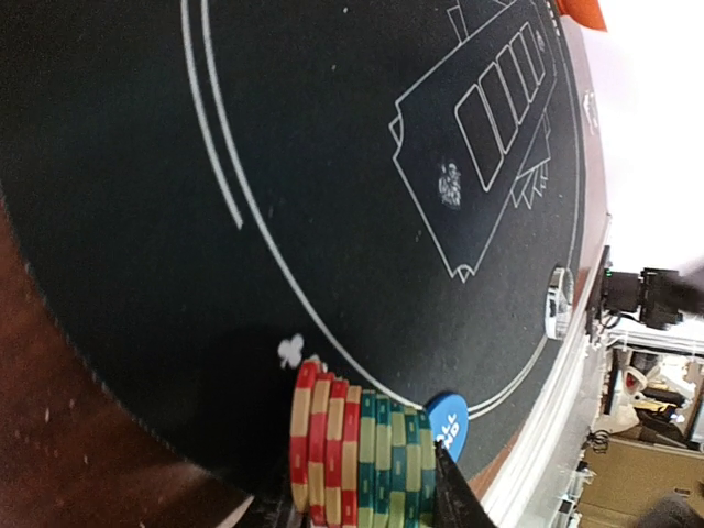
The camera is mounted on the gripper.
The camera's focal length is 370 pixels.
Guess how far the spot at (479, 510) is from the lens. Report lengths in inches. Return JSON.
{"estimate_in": 2.4}
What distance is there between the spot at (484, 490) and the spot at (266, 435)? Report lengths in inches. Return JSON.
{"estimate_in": 8.2}
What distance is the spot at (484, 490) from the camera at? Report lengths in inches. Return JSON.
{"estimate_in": 8.9}
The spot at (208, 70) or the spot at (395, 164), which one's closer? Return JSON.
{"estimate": "spot at (208, 70)"}
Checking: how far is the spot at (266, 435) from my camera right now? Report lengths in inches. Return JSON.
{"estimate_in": 3.6}
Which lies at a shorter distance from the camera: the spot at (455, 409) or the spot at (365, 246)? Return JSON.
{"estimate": "spot at (365, 246)"}
